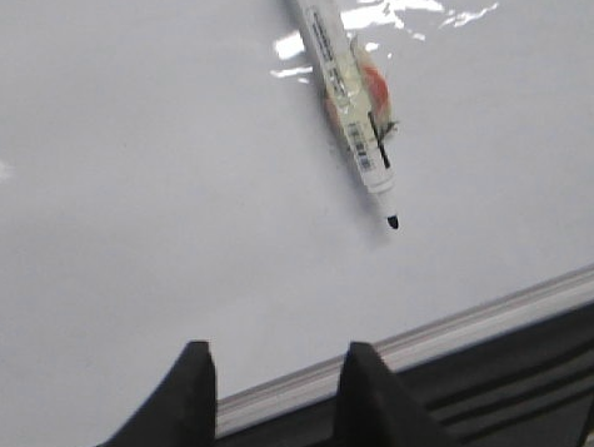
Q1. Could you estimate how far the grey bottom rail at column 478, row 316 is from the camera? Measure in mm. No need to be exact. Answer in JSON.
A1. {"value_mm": 334}

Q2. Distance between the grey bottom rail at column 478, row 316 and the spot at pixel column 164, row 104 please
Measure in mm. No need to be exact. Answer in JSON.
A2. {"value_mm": 196}

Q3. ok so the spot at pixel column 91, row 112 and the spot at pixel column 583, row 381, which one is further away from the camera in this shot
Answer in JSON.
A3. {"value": "spot at pixel column 583, row 381"}

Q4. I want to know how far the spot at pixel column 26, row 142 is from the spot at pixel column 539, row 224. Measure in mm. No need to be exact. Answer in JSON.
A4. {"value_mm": 258}

